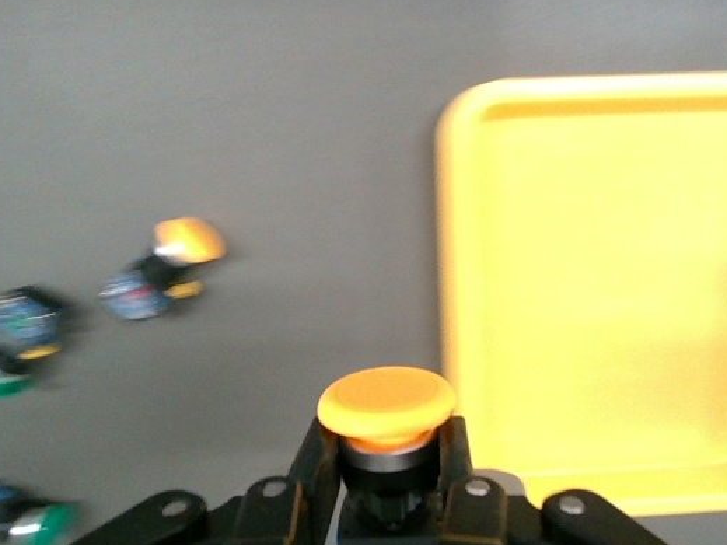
1. i want the yellow tray at column 635, row 220 where the yellow button at column 385, row 409 is. how far left/right, up/down and forward/back in camera terms?
17.3 centimeters to the left / 7.1 centimeters down / 26.0 centimeters back
2. Considering only width, is the yellow button narrow enough to pass between fingers opened to 1.5 centimeters?
No
